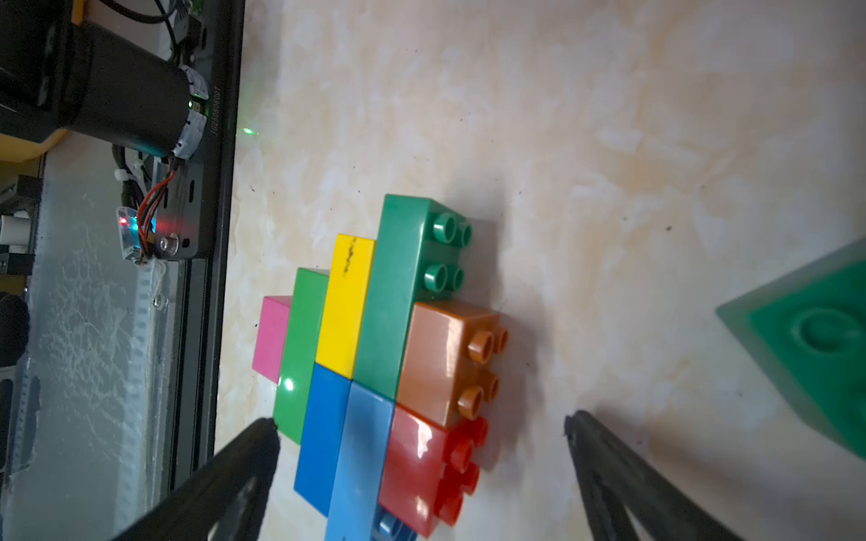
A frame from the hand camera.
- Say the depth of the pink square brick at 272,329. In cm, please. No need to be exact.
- 13 centimeters
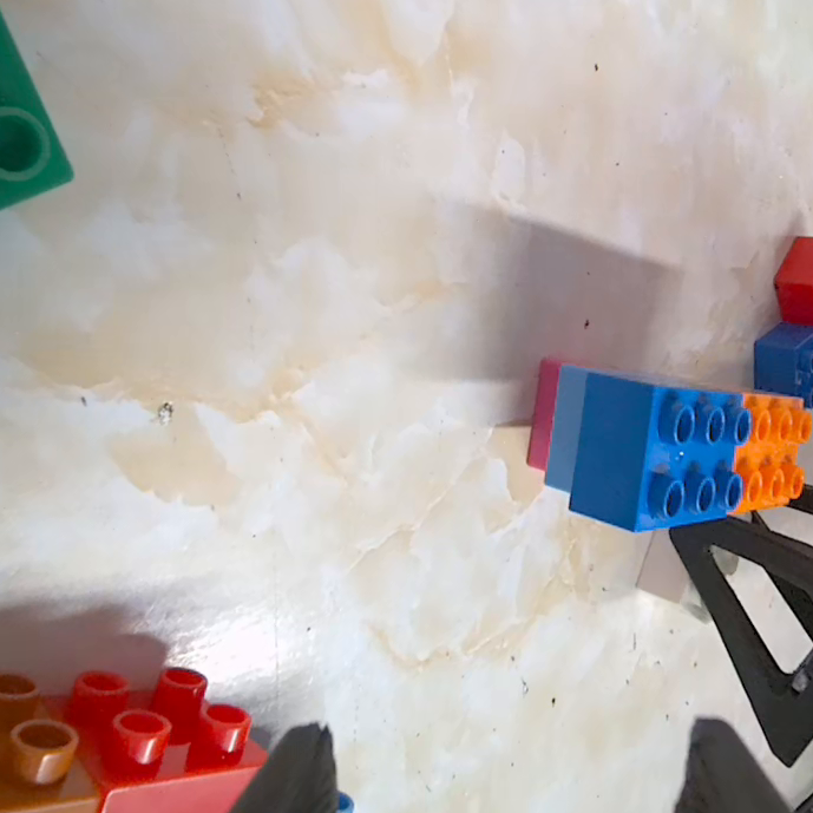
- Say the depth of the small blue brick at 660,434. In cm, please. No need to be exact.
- 18 centimeters
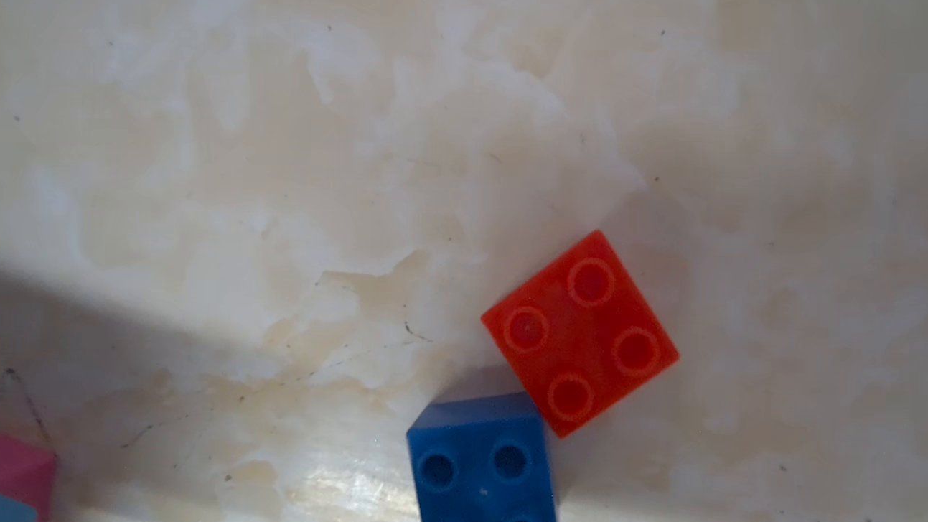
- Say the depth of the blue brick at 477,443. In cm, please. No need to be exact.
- 11 centimeters
